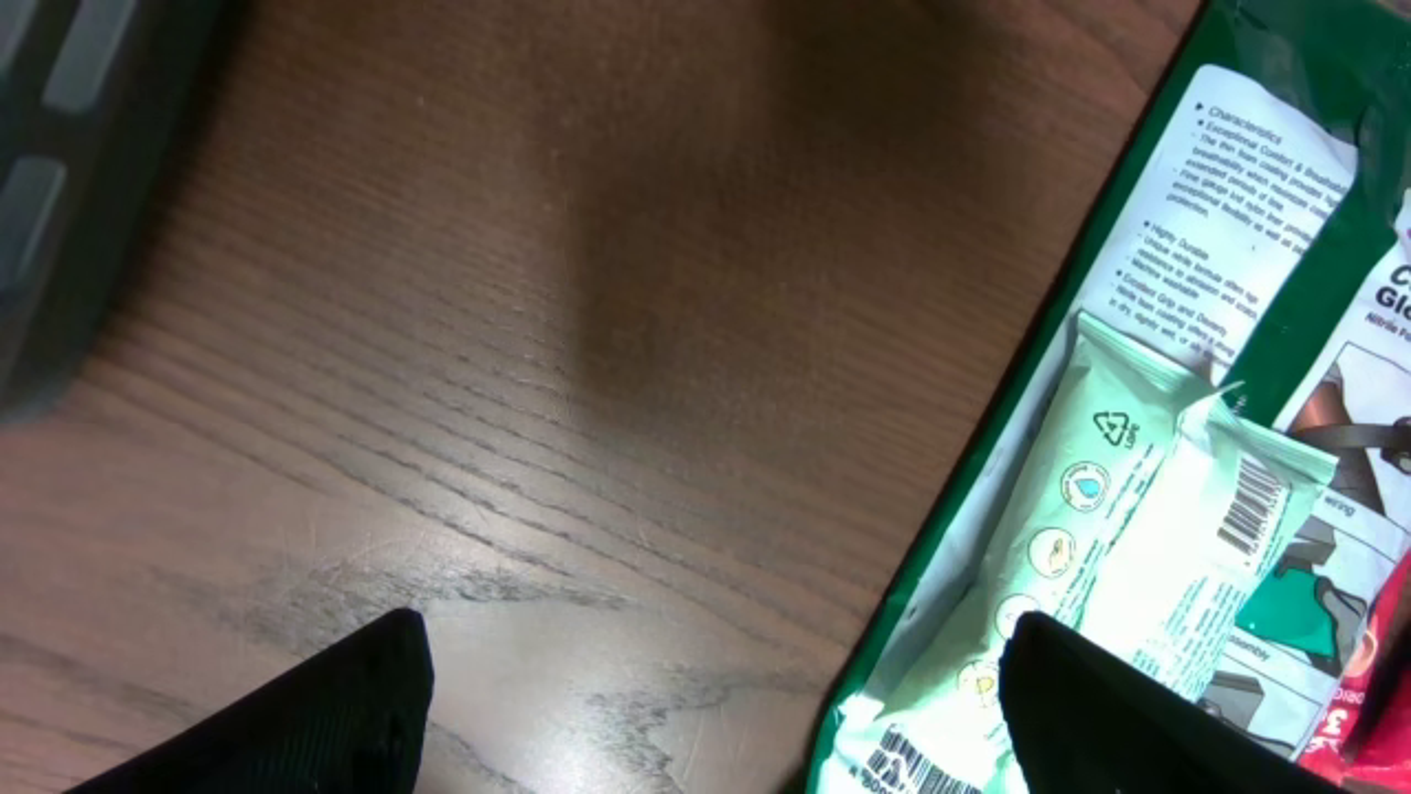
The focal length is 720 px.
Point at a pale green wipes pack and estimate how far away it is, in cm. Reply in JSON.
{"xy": [1162, 492], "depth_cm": 18.4}
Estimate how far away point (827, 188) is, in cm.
19.6
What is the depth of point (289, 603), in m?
0.195
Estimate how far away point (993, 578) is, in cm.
18.8
